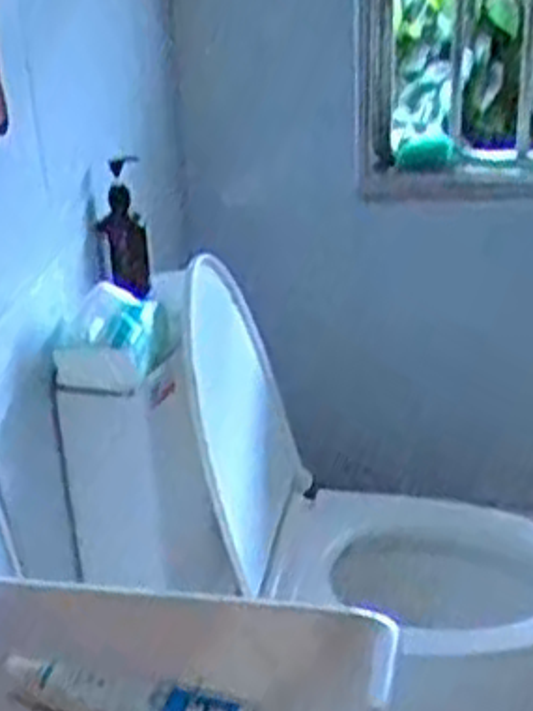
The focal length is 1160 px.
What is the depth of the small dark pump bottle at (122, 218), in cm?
162.1
